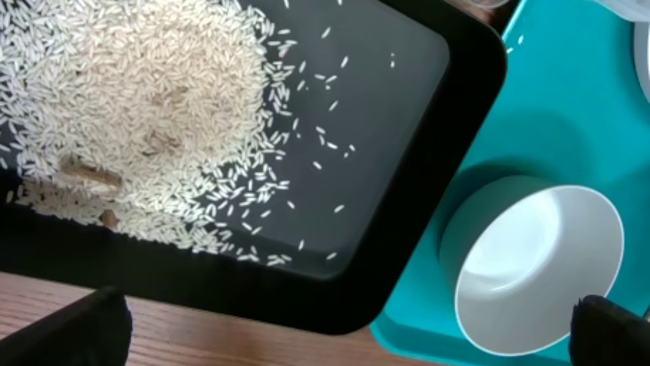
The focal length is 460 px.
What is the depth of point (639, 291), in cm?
39.2
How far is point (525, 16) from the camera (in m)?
0.28
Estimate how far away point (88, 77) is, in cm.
21.5
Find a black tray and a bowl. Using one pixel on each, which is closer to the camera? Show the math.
Black tray: pixel (410, 113), depth: about 27.4 cm
Bowl: pixel (532, 235), depth: about 32.8 cm
Comparison: 27.4 < 32.8
Closer to the camera: black tray
